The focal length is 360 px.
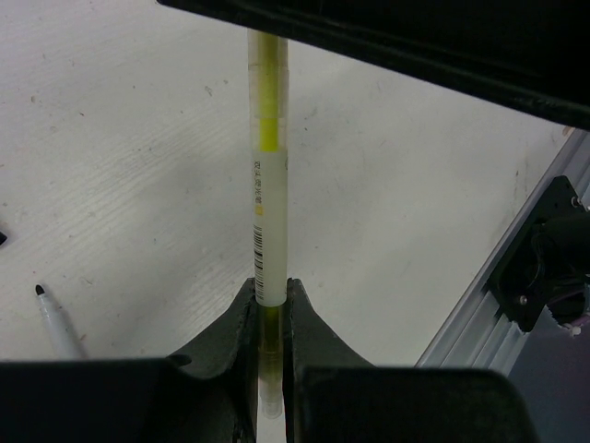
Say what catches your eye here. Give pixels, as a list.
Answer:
- clear yellow pen (266, 185)

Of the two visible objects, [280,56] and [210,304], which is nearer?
[280,56]

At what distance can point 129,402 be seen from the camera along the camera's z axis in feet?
0.11

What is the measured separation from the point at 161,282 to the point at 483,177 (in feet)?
1.08

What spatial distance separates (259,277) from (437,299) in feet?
0.85

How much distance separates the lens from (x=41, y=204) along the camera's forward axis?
0.634ft

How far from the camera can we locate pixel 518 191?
1.321 feet

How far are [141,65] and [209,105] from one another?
0.05m

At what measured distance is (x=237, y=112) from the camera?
0.26 meters

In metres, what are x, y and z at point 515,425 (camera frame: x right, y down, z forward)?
(0.019, 0.017, 0.031)

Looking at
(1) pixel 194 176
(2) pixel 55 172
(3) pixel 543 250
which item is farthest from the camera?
(3) pixel 543 250

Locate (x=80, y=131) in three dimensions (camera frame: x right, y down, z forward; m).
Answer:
(-0.128, -0.054, 0.207)

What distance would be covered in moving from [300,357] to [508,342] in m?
0.36

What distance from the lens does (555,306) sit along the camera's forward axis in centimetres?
39.3

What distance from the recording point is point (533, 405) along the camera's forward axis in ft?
0.10

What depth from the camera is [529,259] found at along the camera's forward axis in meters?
0.37

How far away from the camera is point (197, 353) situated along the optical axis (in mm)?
77

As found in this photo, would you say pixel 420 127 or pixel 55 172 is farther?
pixel 420 127
